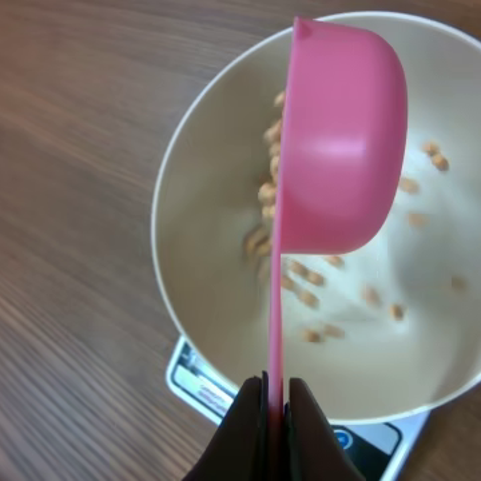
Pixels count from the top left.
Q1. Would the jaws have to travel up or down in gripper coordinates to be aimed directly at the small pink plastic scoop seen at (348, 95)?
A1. up

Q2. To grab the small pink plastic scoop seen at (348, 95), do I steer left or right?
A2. right

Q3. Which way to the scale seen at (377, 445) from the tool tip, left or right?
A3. right

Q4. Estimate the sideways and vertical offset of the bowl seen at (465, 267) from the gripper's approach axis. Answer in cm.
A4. right by 9.0 cm and down by 2.7 cm

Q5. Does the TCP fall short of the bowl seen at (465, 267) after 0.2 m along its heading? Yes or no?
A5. no

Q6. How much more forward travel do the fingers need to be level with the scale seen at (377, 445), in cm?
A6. about 9.3 cm

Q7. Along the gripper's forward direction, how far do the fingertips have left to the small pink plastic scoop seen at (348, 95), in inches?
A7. about 1.6 in

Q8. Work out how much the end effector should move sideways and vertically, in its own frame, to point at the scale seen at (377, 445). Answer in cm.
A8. right by 5.4 cm and down by 12.5 cm

